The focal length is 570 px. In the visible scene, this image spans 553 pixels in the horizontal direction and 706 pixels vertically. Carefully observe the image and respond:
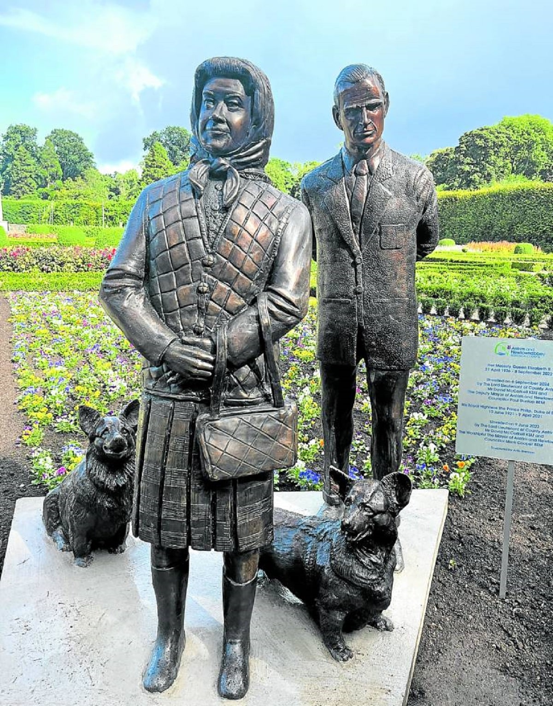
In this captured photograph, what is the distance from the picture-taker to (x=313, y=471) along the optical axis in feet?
16.9

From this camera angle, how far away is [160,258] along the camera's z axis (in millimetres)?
2145

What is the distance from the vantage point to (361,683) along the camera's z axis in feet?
8.20

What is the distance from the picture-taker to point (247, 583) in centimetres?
239

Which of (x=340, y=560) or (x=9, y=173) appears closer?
(x=340, y=560)

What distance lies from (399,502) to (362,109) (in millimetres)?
1874

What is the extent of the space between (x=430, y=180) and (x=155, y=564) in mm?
2306

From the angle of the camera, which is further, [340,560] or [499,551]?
[499,551]

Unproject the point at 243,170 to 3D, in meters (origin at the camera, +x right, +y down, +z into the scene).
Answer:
(-0.13, -0.70, 2.19)

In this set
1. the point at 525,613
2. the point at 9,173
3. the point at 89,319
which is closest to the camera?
the point at 525,613

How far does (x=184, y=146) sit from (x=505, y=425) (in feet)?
244

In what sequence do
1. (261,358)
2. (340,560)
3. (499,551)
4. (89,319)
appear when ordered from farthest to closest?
(89,319) → (499,551) → (340,560) → (261,358)

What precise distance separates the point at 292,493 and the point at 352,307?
1.72 metres

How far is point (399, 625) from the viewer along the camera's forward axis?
2.87 metres

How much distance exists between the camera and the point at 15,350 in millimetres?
9273

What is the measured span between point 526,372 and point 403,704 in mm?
1924

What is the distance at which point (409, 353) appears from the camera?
3.06 metres

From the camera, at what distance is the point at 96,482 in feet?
10.4

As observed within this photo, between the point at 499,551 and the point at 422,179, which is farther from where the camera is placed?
the point at 499,551

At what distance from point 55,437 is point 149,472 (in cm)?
425

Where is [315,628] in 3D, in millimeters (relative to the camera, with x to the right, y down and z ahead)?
(193, 1370, 2830)

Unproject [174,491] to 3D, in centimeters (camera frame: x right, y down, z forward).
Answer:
(-39, 53, 217)

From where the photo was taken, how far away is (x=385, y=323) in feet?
9.80
